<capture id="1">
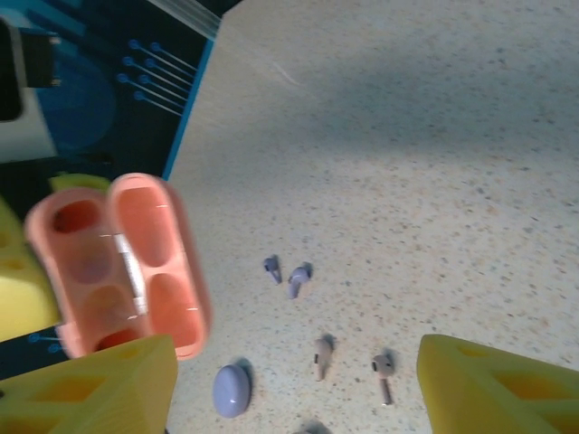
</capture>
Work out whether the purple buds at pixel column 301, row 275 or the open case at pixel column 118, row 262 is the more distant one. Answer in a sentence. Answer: The purple buds are farther.
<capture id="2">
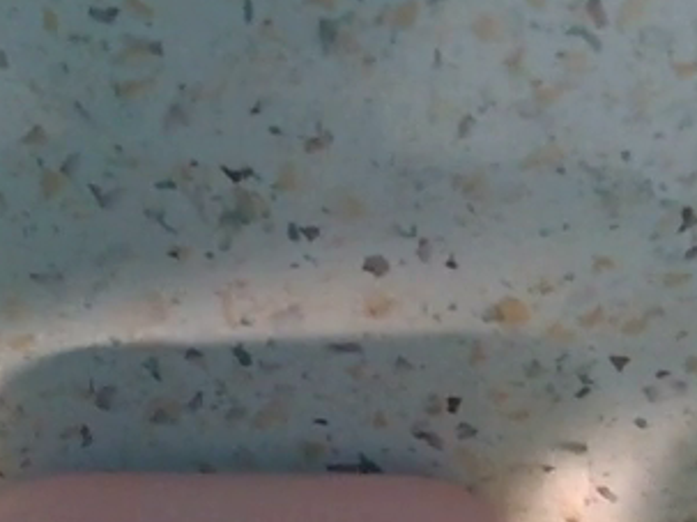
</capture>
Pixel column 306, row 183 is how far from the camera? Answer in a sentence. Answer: The camera is 83mm from pixel column 306, row 183.
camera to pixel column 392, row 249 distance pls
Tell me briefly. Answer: About 86mm.
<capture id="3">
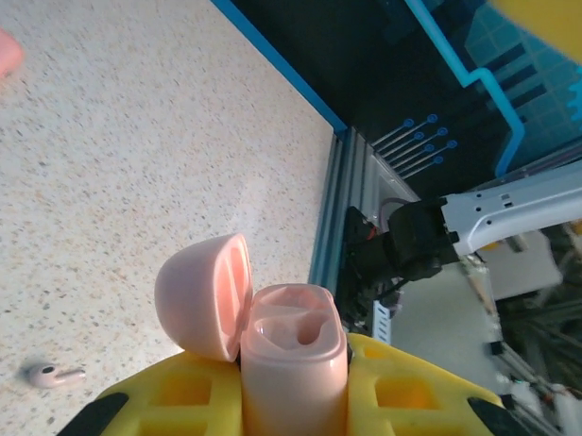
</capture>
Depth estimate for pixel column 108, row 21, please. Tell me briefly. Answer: 385mm, roughly.
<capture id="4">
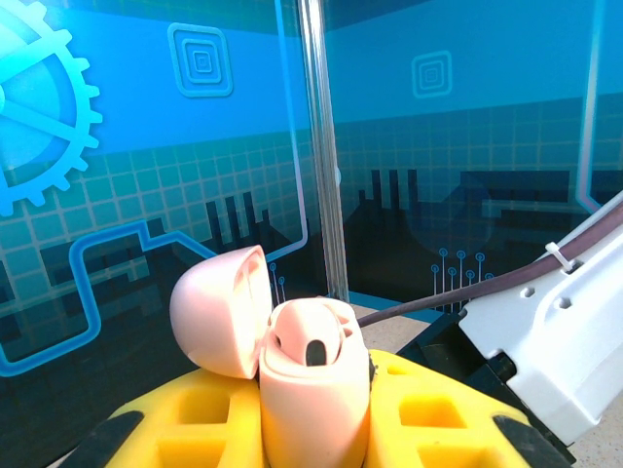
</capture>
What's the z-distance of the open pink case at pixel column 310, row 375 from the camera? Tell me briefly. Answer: 61mm.
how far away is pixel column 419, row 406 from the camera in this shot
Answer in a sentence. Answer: That's 68mm.
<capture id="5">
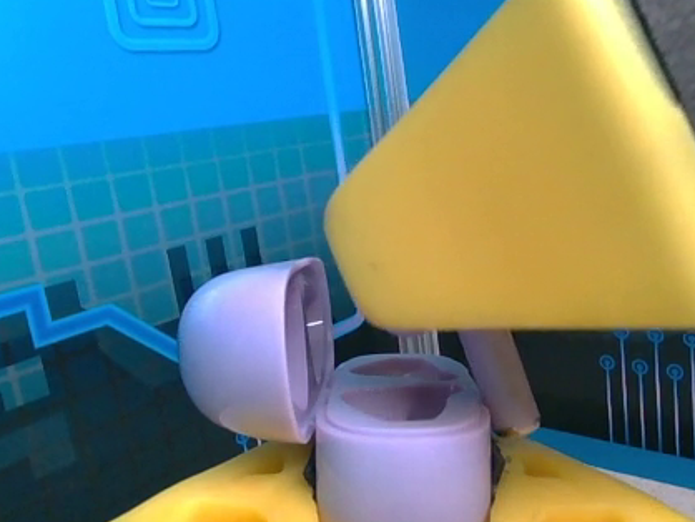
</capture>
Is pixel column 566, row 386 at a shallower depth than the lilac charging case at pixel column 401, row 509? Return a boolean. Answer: False
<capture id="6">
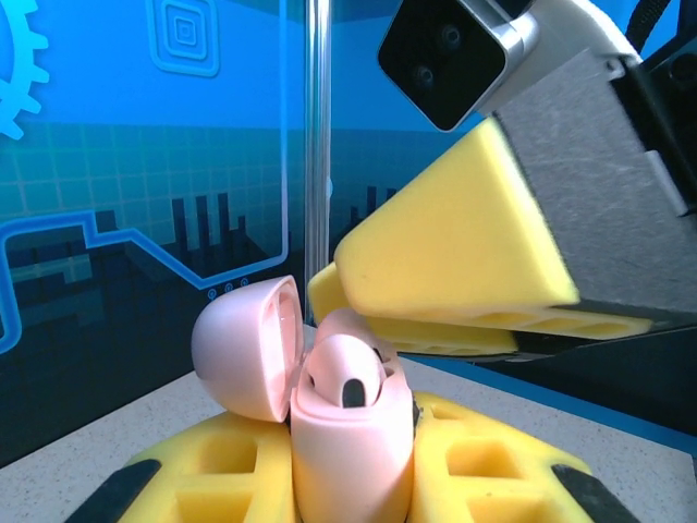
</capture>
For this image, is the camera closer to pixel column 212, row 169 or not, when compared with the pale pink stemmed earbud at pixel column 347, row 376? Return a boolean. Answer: False
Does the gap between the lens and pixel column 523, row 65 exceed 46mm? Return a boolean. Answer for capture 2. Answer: True
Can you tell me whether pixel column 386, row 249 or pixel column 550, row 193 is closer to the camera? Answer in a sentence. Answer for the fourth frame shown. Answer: The closer one is pixel column 550, row 193.
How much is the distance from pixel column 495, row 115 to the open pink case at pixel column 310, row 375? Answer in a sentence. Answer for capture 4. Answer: I get 700mm.
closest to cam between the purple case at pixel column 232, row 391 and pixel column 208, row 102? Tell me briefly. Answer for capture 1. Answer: Looks like the purple case at pixel column 232, row 391.
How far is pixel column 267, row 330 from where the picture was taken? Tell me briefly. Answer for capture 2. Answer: Close to 88mm.
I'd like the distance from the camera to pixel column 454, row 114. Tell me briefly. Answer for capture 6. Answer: Maybe 149mm.
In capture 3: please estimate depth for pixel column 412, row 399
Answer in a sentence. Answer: Pixel column 412, row 399 sits about 67mm away.
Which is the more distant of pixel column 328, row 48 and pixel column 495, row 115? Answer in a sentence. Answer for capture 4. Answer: The farther one is pixel column 328, row 48.
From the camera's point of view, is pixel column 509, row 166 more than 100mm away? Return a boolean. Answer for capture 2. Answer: False
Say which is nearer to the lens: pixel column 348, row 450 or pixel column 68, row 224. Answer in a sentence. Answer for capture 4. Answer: Pixel column 348, row 450 sits closer.
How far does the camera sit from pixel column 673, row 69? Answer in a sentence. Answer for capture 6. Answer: I'd estimate 98mm.
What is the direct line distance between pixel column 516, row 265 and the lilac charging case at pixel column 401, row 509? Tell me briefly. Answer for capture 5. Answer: About 28mm, straight-line.
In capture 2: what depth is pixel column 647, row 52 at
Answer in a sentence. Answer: Pixel column 647, row 52 sits about 82mm away.
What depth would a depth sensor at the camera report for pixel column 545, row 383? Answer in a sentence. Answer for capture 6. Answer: It's about 718mm away.
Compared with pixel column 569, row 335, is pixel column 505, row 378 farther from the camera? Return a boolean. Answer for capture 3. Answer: False
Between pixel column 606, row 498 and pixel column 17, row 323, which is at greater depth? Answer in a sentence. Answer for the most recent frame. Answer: It's pixel column 17, row 323.
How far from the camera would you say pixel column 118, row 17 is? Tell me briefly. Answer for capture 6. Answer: Roughly 534mm from the viewpoint.
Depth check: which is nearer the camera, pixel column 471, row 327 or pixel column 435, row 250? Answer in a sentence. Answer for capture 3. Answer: The closer one is pixel column 435, row 250.
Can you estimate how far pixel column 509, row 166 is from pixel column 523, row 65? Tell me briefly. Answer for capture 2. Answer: Around 9mm.
